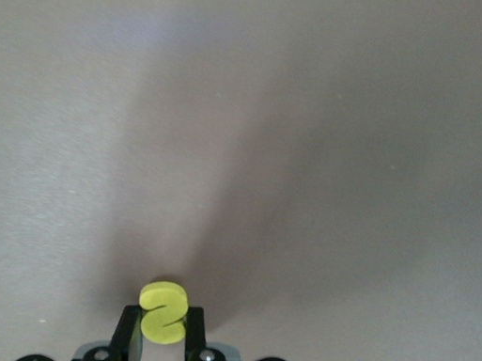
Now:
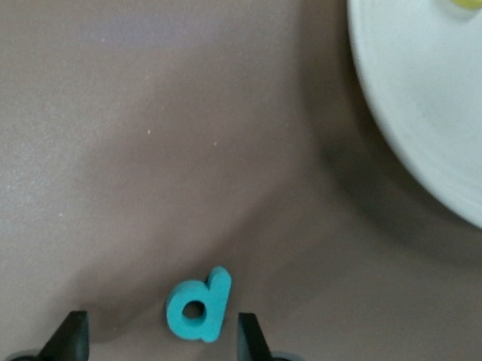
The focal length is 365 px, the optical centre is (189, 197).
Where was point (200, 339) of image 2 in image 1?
out of view
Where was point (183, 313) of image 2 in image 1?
out of view
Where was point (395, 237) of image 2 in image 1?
out of view
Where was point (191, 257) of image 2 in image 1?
out of view
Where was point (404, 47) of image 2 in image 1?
out of view
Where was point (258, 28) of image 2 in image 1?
out of view
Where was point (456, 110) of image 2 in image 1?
out of view
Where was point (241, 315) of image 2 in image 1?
on the gripper
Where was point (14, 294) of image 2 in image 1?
out of view
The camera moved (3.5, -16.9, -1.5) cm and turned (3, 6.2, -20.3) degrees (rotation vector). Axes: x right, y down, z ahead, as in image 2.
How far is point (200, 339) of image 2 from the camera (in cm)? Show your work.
In image 1: out of view, so can't triangulate
Estimated depth ~ 16.3 cm
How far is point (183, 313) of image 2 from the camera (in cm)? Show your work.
In image 1: out of view, so can't triangulate
Estimated depth ~ 15.9 cm
